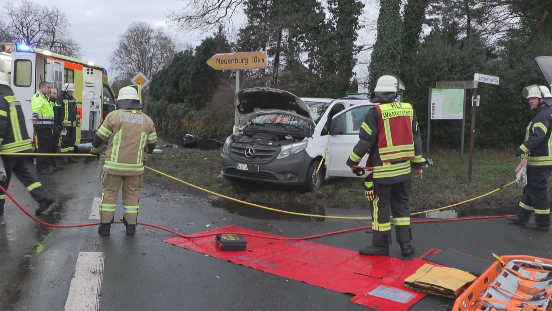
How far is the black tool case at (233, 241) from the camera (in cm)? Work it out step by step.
Endpoints: (216, 242), (247, 242)
Real span: about 35.3 cm
Span in the image = 247 - 216 = 31 px
Focal length: about 460 px
Distance = focal length * real span / span in the image = 460 * 35.3 / 31 = 523.8 cm
